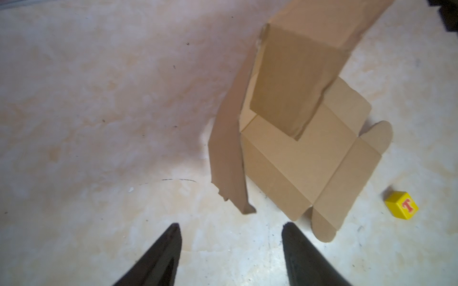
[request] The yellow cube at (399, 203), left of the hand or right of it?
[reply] Right.
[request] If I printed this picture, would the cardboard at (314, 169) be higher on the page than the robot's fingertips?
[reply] Yes.
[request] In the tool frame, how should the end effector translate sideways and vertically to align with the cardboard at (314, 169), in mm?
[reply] Right by 124 millimetres, then down by 55 millimetres.
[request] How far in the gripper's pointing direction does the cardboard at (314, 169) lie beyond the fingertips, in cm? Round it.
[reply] 14 centimetres.
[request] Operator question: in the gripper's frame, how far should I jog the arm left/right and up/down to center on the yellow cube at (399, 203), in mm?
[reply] Right by 262 millimetres, then down by 104 millimetres.
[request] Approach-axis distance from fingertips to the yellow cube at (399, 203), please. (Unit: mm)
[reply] 118 millimetres.
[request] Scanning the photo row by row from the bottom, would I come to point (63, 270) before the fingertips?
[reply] Yes.
